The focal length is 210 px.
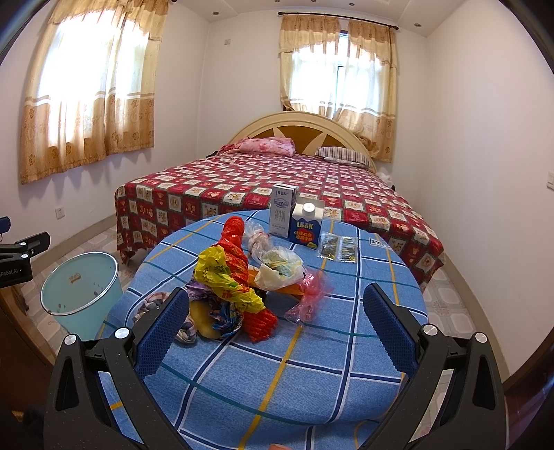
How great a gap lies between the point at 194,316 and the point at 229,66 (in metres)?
3.184

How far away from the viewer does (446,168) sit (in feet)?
5.155

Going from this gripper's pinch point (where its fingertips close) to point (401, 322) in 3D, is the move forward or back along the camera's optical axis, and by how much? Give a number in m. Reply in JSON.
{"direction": "back", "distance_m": 0.060}

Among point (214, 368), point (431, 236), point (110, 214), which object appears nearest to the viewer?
point (214, 368)

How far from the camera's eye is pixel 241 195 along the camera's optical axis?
2.785 ft

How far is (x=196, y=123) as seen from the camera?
2678 mm

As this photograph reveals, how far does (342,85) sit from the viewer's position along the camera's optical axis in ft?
6.934

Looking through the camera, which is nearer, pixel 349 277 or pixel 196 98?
pixel 349 277

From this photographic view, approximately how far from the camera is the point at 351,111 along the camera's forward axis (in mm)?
2234

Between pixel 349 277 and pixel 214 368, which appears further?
pixel 349 277

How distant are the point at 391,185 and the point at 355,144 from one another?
705mm

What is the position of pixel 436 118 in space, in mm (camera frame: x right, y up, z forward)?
(1860, 1251, 1679)

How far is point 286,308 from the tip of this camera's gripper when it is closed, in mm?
212

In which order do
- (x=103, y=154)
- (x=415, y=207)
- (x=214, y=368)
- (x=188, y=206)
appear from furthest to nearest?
(x=415, y=207)
(x=103, y=154)
(x=188, y=206)
(x=214, y=368)

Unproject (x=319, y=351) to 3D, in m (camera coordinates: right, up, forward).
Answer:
(0.060, -0.164, 0.242)

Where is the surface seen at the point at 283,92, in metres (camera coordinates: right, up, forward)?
(0.119, 1.695, 2.303)

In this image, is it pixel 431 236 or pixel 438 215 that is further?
pixel 438 215

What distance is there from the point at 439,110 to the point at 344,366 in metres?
2.672

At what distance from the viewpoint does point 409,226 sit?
0.701m

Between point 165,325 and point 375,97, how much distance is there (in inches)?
113.39

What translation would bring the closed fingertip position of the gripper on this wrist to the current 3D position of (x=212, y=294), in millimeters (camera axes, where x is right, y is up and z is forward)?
(-82, -52, 136)

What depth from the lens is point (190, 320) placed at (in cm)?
23.9

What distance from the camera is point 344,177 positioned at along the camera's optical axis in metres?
1.456

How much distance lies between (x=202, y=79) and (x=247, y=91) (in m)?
0.767

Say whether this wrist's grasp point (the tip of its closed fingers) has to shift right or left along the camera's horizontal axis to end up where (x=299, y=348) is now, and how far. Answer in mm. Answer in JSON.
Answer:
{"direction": "right", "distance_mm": 33}

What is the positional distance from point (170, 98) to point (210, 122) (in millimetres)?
753

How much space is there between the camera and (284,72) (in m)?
2.178
